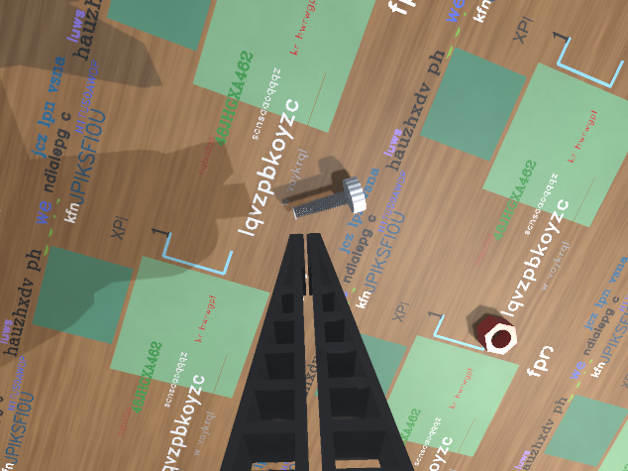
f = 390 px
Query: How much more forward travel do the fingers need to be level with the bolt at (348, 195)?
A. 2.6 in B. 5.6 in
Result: A. 2.6 in
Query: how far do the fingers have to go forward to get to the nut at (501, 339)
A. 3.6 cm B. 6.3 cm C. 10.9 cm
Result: A. 3.6 cm
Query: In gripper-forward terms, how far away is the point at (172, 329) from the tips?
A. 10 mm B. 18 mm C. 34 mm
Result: C. 34 mm
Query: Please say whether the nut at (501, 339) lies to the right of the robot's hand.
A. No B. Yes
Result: B. Yes
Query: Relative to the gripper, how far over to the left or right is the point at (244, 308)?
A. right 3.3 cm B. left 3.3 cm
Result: B. left 3.3 cm
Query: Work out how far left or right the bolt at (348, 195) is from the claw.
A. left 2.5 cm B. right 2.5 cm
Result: B. right 2.5 cm
